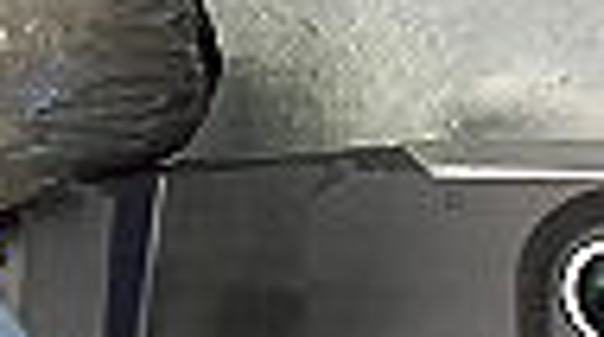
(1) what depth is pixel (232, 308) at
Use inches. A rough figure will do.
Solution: Maybe 17 inches.
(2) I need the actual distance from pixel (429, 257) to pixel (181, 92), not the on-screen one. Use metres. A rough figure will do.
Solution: 0.26 metres or so.
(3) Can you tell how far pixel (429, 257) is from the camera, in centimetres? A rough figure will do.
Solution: Roughly 31 centimetres.
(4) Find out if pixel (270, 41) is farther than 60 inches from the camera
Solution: no
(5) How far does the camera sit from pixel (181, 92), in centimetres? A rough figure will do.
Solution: Estimated at 47 centimetres.
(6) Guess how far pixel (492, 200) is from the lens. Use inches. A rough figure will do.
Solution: 11 inches, roughly.
